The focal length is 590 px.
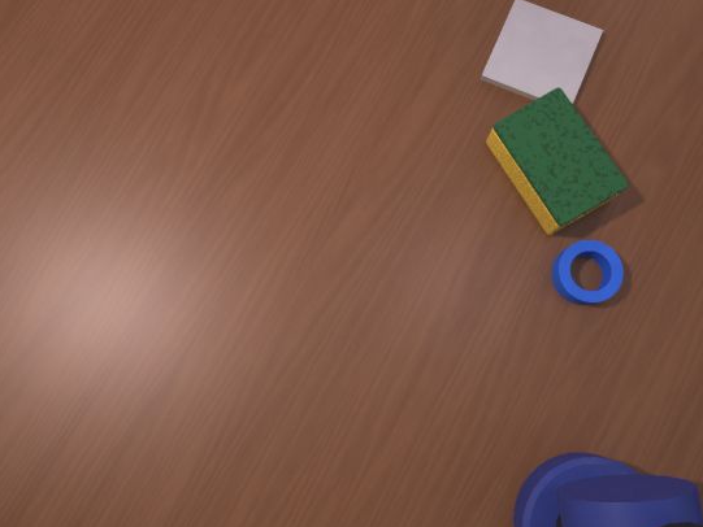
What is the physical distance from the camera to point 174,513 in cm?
45.7

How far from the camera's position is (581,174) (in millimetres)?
460

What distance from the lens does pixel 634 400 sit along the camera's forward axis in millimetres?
462

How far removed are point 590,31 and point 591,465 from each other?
357mm

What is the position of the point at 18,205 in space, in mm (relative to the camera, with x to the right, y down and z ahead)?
(-285, -50, 508)

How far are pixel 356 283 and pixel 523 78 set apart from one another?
0.226 metres

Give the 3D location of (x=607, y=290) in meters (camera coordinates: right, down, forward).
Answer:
(0.198, 0.021, 0.460)

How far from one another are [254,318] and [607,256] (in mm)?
285

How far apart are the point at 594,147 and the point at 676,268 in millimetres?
121

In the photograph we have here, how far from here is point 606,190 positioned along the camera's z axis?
45.7 centimetres

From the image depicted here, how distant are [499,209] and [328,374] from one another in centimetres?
19.6

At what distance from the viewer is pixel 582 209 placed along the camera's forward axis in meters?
0.455

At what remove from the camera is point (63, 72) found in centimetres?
53.0

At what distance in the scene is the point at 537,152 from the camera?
465mm

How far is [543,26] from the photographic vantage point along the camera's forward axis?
51.5 centimetres

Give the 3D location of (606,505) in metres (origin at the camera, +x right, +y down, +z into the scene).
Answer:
(0.142, 0.136, 0.330)

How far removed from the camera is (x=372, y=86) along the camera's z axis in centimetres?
51.8
